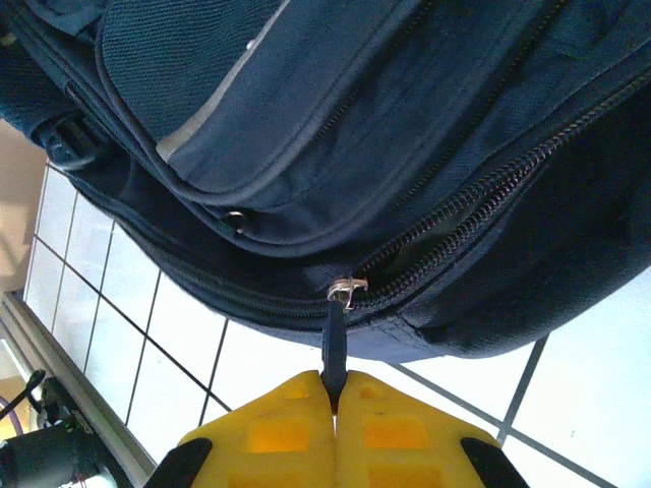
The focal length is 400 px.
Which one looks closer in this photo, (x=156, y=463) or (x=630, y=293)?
(x=630, y=293)

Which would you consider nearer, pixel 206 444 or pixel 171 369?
pixel 206 444

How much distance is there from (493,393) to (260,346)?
15.9 centimetres

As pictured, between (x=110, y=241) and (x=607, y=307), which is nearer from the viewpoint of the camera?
(x=607, y=307)

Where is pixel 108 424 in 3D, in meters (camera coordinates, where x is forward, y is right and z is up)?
(0.418, -0.228, -0.185)

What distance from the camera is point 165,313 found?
1.180 ft

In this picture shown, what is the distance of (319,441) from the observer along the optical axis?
62 millimetres

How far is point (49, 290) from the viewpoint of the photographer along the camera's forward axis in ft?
1.701

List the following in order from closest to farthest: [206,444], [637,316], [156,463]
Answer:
[206,444]
[637,316]
[156,463]

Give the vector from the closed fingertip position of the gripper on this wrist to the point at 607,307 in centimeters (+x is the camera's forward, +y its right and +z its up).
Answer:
(7.5, 11.7, 0.9)

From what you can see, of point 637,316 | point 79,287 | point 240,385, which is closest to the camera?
point 637,316

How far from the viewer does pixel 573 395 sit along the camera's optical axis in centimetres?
17.5

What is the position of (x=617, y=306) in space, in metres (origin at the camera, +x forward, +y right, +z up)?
(0.166, 0.122, -0.024)

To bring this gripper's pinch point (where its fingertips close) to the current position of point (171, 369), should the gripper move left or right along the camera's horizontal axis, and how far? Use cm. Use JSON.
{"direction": "left", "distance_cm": 13.8}

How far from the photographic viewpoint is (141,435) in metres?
0.378

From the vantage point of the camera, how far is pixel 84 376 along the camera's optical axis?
0.453 m

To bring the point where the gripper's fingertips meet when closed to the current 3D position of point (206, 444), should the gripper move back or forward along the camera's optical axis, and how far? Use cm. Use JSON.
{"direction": "back", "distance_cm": 3.1}

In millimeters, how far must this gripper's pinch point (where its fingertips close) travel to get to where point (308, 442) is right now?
30

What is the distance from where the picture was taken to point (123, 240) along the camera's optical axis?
40.7 cm

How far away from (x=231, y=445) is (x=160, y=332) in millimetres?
335

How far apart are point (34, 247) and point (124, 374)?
28.4 cm

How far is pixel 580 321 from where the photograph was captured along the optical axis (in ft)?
0.570

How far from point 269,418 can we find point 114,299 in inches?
15.88

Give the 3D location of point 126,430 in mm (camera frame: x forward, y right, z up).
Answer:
(395, -197, -181)

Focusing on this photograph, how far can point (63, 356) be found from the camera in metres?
0.488

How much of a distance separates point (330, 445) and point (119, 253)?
0.411 m
